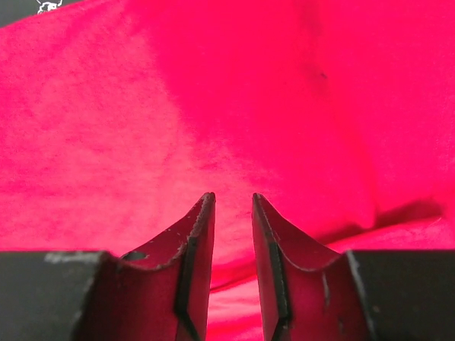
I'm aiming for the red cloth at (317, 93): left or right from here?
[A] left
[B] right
B
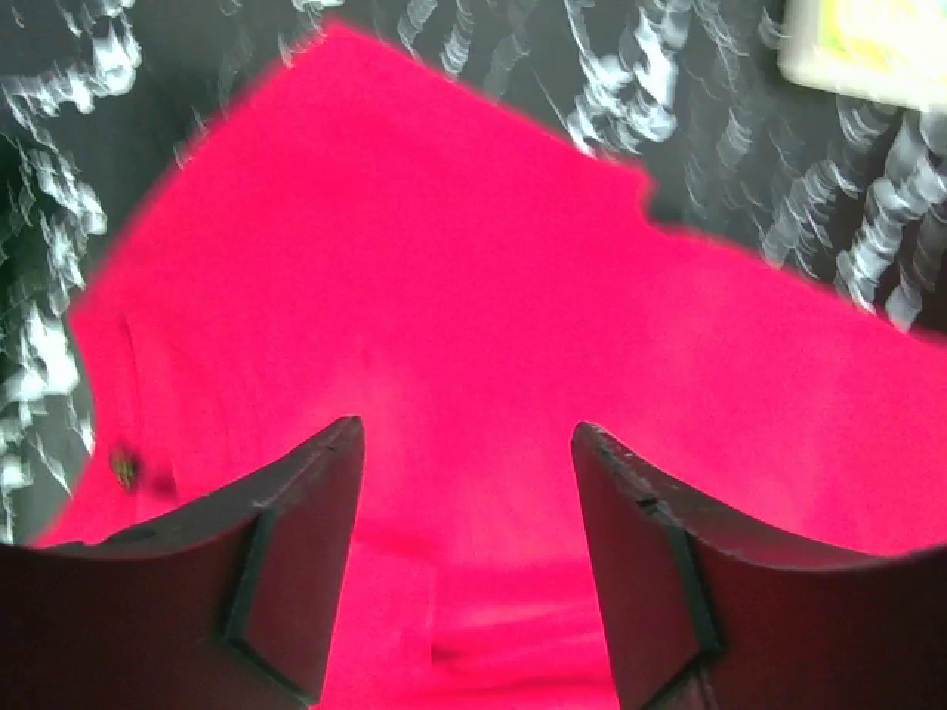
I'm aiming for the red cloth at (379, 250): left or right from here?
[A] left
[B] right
A
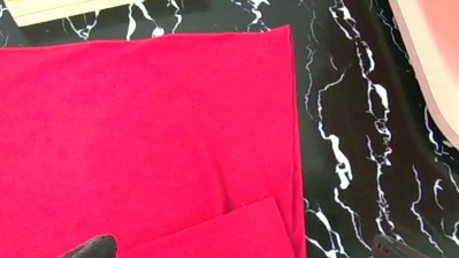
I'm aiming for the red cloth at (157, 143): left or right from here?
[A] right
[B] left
B
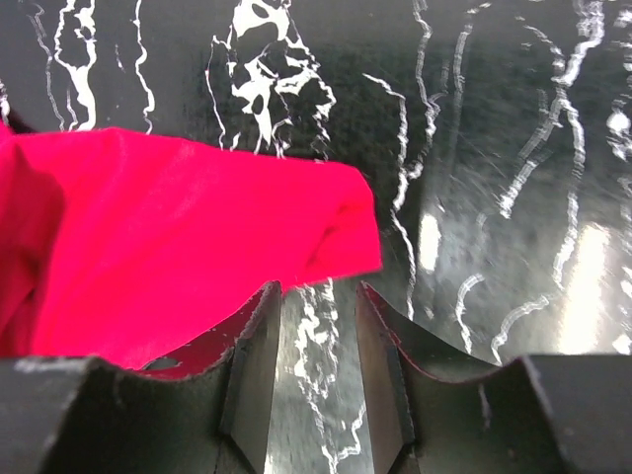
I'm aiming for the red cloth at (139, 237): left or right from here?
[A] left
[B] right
A
